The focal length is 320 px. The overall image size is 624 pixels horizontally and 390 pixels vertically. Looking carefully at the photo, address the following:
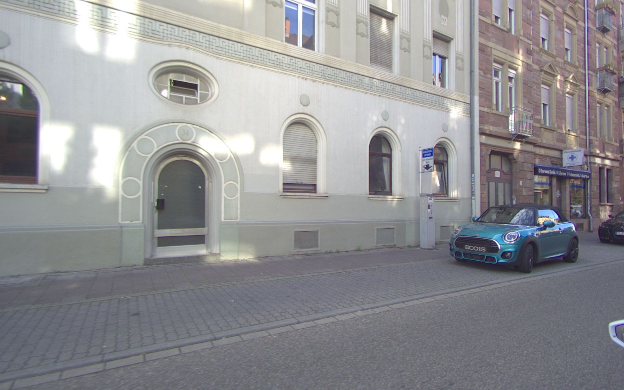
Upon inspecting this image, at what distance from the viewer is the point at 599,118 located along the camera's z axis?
1873 cm

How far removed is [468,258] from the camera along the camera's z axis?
23.7 feet

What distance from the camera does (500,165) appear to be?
1429 centimetres

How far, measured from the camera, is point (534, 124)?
596 inches

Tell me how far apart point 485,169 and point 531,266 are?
6795 millimetres

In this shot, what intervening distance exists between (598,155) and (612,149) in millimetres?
2518

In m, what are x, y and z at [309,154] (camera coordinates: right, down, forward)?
(-0.13, -1.19, 9.22)

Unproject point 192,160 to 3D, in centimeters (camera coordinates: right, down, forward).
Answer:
(-288, -84, 754)

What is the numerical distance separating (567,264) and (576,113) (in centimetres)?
1403

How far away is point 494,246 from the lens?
22.4 feet

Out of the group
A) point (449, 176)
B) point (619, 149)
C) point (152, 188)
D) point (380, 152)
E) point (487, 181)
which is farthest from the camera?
point (619, 149)

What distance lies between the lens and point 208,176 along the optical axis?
7.75 m

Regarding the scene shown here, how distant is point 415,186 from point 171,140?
7740mm

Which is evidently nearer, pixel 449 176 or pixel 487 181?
pixel 449 176

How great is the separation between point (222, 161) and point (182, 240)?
200cm

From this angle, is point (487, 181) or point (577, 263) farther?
point (487, 181)

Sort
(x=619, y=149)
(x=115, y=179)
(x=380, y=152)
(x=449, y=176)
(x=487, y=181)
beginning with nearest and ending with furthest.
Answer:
(x=115, y=179) < (x=380, y=152) < (x=449, y=176) < (x=487, y=181) < (x=619, y=149)

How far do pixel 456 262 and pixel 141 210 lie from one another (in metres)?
7.07

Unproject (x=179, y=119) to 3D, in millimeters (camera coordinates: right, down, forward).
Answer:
(-3020, -1676, 7155)

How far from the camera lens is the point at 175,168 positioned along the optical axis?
7.36 metres

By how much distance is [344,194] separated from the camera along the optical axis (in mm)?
9418

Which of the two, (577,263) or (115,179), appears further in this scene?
(577,263)

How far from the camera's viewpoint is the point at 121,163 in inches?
259
